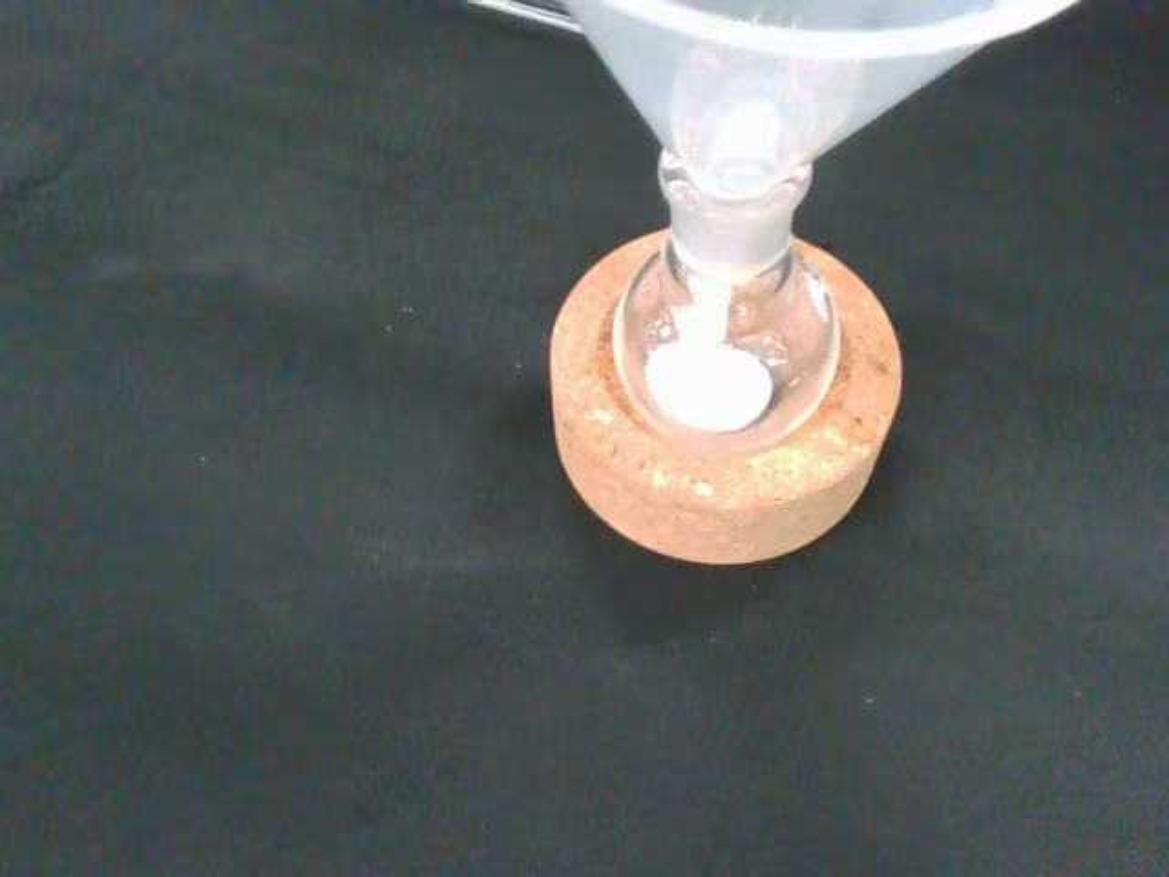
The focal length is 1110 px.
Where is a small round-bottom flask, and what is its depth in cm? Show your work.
Position in the image: (724, 324)
Edge pixels: (623, 299), (834, 318)
Size in the image = √((834 − 623)² + (318 − 299)²) = 212 px
Physical size ≈ 4.6 cm
Depth = focal length × physical size ÷ size in the image = 1110 × 4.6 ÷ 212 = 24.1 cm
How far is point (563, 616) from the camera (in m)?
0.251
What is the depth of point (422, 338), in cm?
29.2
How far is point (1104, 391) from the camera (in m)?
0.282
